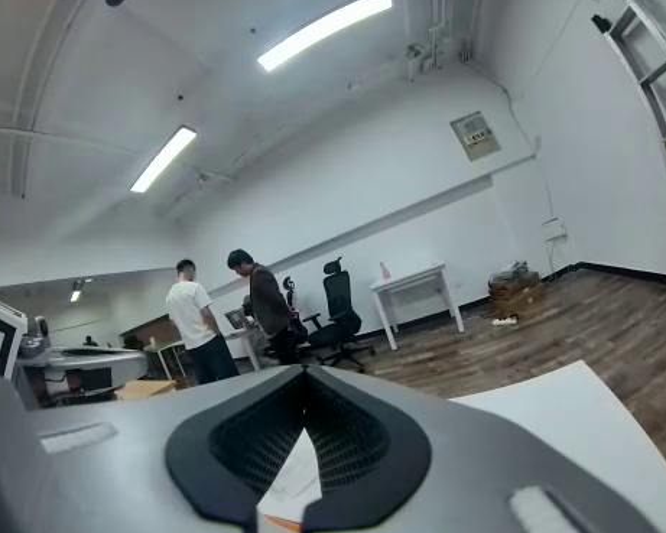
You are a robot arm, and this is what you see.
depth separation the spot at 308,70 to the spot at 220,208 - 4 feet
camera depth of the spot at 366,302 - 8 feet
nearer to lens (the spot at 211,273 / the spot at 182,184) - the spot at 182,184
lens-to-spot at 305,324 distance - 9 feet
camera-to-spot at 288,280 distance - 8 feet
